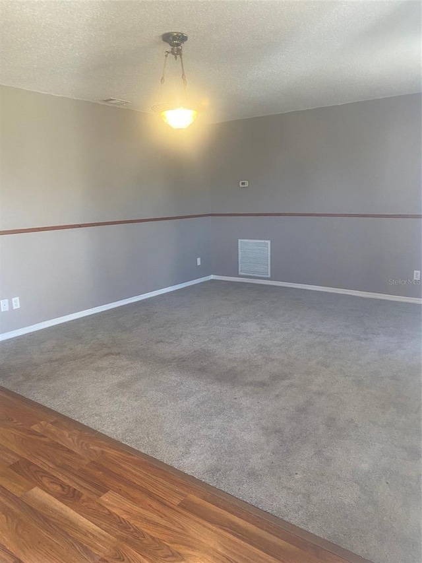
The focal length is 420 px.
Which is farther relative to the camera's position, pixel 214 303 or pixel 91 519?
pixel 214 303

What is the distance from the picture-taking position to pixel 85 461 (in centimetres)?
205

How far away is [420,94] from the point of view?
432cm

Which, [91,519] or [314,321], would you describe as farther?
[314,321]

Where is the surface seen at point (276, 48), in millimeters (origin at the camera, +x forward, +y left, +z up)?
(2926, -462, 1638)

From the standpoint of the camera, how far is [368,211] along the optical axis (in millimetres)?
4867

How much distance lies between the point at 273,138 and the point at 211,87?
1.72 metres

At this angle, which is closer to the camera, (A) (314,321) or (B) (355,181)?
(A) (314,321)

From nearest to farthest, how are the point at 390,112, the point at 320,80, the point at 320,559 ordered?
the point at 320,559
the point at 320,80
the point at 390,112

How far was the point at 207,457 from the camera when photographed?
2.07 meters

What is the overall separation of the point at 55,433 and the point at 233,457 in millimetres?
995

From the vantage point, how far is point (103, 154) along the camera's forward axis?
4551mm

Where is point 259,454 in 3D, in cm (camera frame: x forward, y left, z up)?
(209, -24, -87)

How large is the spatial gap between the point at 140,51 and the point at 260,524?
9.64 ft

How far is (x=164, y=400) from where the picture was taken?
8.72 ft

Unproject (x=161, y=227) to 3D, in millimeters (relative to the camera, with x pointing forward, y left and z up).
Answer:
(5402, 638, 702)

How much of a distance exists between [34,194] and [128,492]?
10.1 ft

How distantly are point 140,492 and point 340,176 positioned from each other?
4273 millimetres

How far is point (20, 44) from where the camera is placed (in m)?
2.72

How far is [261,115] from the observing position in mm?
5402

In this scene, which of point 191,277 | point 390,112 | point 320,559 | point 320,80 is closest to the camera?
point 320,559

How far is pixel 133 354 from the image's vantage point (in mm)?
3424

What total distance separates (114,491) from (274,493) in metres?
0.71
